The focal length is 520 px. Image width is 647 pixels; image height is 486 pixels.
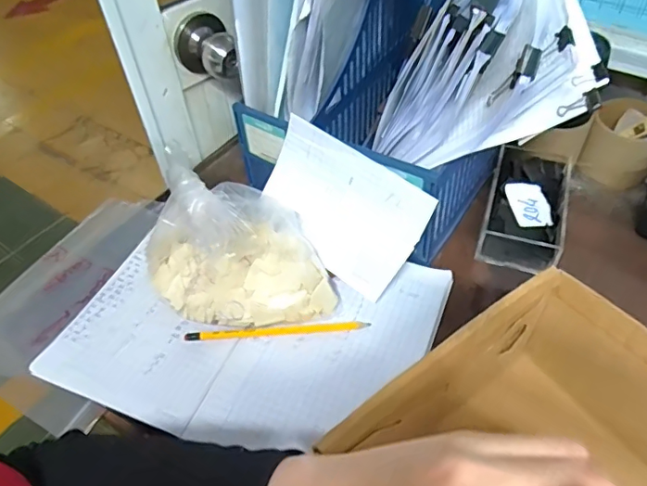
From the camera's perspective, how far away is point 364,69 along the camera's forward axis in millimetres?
593

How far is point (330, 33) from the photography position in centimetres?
51.7

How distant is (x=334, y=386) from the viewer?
467mm

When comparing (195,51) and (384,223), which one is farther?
(195,51)

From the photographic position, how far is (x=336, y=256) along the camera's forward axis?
1.806 ft

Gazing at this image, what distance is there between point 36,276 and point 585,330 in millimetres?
553

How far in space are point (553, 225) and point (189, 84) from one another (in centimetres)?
47.6

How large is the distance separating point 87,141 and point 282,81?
1.51m

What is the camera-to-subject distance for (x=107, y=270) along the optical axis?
581 millimetres

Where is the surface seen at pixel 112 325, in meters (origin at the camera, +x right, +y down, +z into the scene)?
(-0.215, 0.084, 0.531)

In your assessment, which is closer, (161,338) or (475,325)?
(475,325)

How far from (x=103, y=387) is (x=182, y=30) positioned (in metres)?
0.42

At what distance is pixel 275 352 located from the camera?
19.30 inches

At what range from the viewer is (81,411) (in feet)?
1.55

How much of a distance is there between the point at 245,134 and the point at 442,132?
0.23m

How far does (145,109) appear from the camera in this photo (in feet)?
2.13

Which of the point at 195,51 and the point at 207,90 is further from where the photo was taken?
the point at 207,90

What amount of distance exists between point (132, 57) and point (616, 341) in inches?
22.25

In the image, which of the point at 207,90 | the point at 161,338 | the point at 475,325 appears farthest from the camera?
the point at 207,90

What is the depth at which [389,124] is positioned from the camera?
488 millimetres

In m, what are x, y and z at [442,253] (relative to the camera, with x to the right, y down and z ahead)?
(0.131, 0.012, 0.573)

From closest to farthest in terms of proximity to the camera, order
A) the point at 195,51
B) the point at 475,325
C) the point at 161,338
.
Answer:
the point at 475,325, the point at 161,338, the point at 195,51

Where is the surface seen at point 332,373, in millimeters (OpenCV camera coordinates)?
(8, 118, 473)
